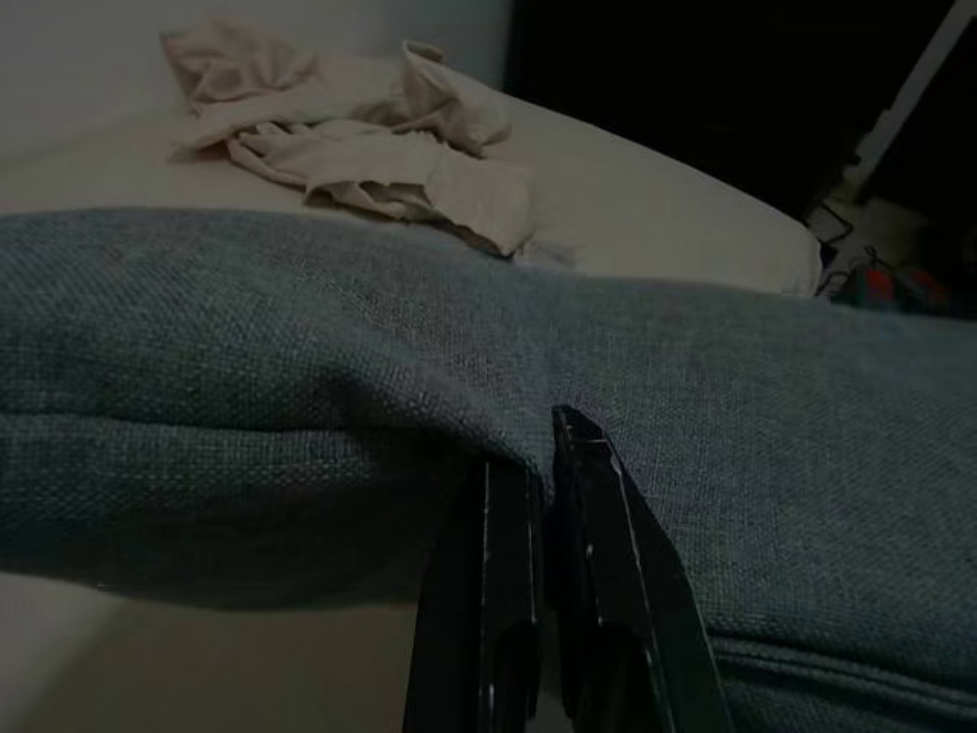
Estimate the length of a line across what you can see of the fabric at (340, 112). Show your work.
Real span ≈ 52.2 cm
Opposite edges: (171, 62), (528, 169)
Span in the image = sqrt((528 - 171)^2 + (169 - 62)^2) = 373 px
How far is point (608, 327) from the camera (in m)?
0.140
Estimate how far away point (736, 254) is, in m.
0.843
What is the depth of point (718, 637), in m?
0.093
